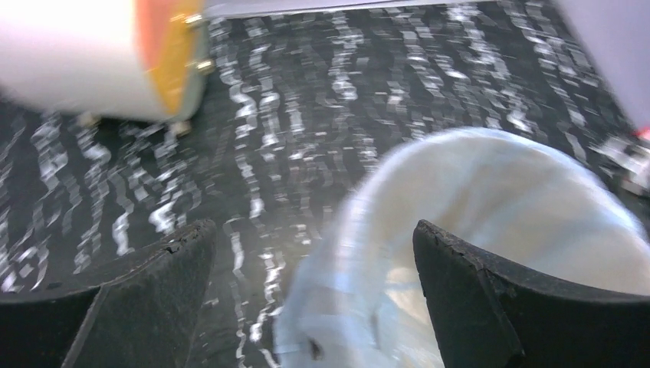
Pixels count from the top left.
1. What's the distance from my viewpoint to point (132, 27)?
11.3 inches
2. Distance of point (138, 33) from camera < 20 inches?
yes
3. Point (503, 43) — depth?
25.7 inches
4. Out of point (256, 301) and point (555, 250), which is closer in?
point (555, 250)
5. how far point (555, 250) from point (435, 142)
6.1 inches
